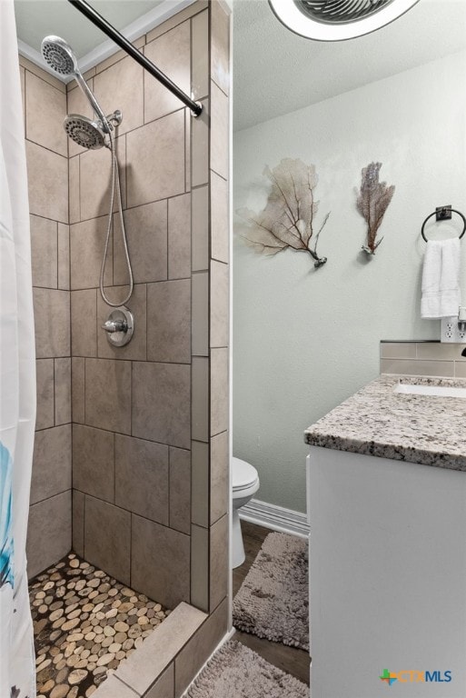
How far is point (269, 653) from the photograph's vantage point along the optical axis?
50.1 inches

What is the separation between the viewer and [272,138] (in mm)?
2113

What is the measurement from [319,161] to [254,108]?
1.65 feet

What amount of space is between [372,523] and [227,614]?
914 mm

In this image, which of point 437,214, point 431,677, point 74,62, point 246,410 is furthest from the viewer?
point 246,410

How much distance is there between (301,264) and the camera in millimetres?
2039

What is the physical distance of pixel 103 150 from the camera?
148 cm

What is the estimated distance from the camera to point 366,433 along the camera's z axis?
2.70ft

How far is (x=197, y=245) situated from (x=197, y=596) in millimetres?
1271

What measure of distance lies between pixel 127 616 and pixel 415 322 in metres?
1.82

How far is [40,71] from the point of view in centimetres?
153

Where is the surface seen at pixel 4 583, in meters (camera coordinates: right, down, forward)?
(-0.36, 0.37, 0.54)

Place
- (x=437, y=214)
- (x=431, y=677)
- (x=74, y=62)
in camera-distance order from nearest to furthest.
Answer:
(x=431, y=677), (x=74, y=62), (x=437, y=214)

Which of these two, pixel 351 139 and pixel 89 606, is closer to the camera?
pixel 89 606

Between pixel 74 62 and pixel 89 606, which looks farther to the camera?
pixel 89 606

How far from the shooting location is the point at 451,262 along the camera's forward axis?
5.23 ft

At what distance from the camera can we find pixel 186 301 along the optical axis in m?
1.26

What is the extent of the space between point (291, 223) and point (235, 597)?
1950 mm

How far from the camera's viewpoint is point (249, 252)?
2221mm

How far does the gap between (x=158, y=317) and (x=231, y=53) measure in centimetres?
101

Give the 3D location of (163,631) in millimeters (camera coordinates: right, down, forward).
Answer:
(-232, 949, 1158)

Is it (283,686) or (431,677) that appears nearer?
(431,677)

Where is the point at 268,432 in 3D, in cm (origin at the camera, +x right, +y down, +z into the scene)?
(22, 52, 217)
